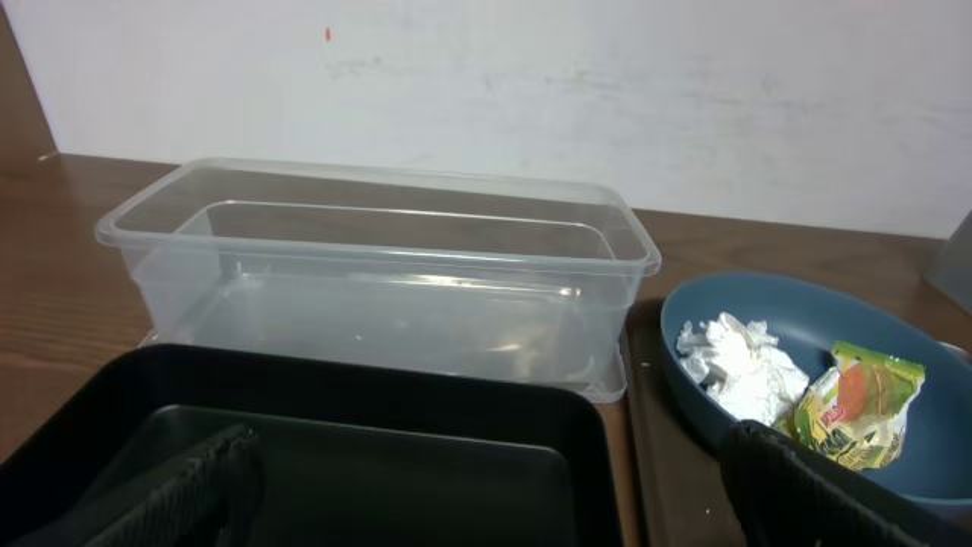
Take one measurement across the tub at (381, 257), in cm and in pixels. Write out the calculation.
Actual size ≈ 30.5 cm
Opposite edges: (98, 225), (635, 298)
Size in the image = √((635 − 98)² + (298 − 225)²) = 542 px
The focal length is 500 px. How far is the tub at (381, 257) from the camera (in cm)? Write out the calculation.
Distance from the camera = focal length × actual size / size in the image = 500 × 30.5 / 542 = 28.1 cm
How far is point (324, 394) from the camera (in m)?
0.286
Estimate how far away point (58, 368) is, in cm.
31.4
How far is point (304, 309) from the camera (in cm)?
29.5
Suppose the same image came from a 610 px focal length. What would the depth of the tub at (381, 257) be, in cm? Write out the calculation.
Distance from the camera = focal length × actual size / size in the image = 610 × 30.5 / 542 = 34.3 cm
